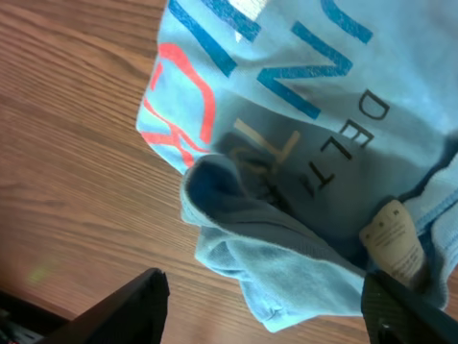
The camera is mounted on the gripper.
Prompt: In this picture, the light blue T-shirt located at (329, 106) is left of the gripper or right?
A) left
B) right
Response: B

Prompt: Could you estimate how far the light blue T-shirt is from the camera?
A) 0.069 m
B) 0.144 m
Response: B

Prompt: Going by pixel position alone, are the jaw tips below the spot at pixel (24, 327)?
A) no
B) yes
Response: A

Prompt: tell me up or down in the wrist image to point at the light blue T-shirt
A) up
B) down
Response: A

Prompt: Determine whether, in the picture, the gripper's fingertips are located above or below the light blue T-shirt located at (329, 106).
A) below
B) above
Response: A

